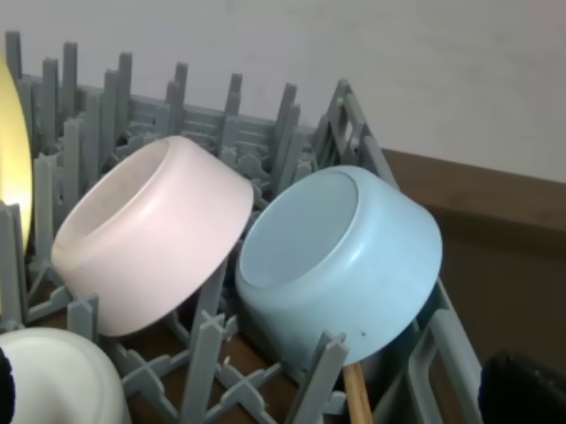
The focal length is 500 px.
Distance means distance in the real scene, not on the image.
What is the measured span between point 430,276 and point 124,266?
14.6 centimetres

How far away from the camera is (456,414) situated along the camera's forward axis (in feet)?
0.74

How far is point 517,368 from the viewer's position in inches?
3.51

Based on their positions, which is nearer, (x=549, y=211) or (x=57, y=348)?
(x=57, y=348)

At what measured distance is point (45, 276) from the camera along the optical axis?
0.30m

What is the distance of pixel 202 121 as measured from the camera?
1.737 feet

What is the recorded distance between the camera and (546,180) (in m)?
0.67

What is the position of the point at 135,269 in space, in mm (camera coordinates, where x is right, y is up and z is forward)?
(-68, -26, 223)

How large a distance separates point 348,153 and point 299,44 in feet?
0.69

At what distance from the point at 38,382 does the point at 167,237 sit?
0.306ft

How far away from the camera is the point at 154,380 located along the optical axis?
25.4cm

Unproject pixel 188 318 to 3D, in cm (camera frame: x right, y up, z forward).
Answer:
(-5.9, -6.5, 30.3)

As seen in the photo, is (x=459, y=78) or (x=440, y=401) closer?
(x=440, y=401)

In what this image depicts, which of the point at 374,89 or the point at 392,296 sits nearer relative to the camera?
the point at 392,296

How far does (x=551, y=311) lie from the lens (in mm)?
424

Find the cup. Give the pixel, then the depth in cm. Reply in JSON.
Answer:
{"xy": [63, 407], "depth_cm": 13.8}

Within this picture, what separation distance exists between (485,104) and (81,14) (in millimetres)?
485

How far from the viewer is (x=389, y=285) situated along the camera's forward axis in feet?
0.78
